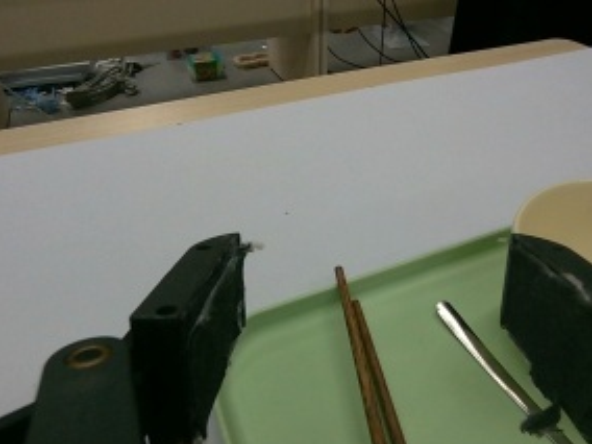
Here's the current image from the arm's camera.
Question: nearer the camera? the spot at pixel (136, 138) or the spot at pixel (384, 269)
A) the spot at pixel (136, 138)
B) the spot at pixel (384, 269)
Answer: B) the spot at pixel (384, 269)

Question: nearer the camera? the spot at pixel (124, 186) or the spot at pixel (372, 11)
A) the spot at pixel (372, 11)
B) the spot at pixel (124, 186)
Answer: B) the spot at pixel (124, 186)

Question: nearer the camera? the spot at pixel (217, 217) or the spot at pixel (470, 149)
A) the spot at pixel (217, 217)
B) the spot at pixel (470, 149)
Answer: A) the spot at pixel (217, 217)

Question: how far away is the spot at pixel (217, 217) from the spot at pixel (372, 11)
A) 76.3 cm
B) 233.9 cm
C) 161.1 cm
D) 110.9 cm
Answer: C) 161.1 cm

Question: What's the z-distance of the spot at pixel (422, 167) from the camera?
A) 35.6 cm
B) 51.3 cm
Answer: A) 35.6 cm

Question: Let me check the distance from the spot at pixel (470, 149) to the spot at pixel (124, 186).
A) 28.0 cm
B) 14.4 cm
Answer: A) 28.0 cm

